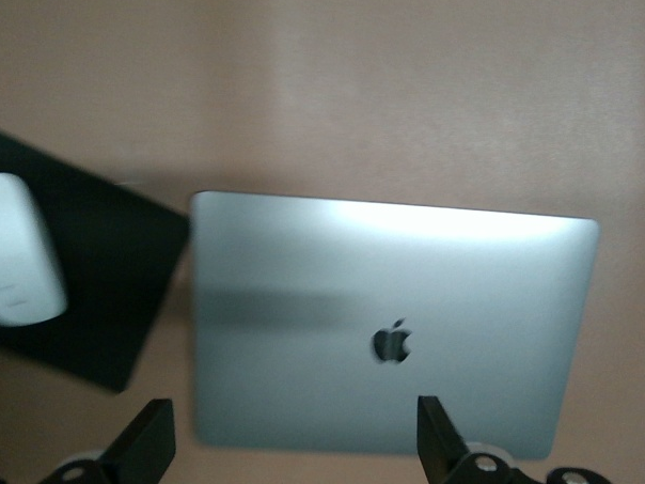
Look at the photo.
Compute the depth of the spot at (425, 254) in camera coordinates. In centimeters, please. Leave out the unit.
31.5

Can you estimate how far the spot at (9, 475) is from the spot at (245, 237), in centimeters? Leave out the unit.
29.4

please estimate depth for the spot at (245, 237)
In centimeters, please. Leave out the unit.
30.8

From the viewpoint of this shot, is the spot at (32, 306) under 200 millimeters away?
Nope

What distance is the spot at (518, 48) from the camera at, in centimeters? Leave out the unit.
29.3

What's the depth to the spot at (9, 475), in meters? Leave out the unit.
0.349

